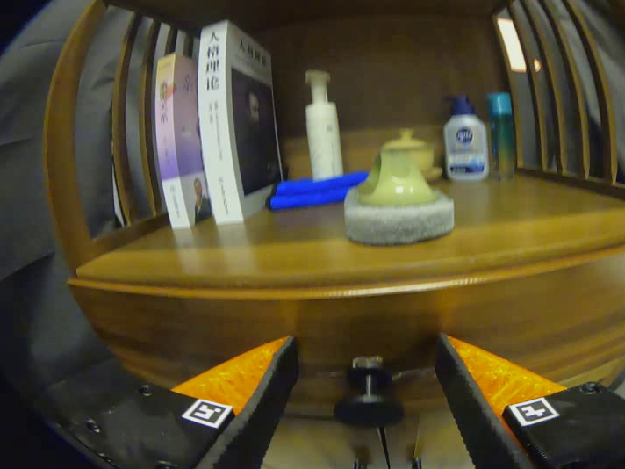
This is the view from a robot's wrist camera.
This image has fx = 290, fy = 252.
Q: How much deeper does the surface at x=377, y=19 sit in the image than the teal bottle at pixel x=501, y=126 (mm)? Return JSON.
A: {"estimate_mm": 61}
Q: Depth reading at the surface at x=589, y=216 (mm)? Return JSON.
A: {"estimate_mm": 142}
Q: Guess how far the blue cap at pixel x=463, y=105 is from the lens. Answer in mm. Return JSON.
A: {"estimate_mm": 313}
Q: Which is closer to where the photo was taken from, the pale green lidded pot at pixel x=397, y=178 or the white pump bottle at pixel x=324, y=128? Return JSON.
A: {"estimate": "pale green lidded pot"}
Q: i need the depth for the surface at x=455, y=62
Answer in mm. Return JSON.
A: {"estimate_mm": 353}
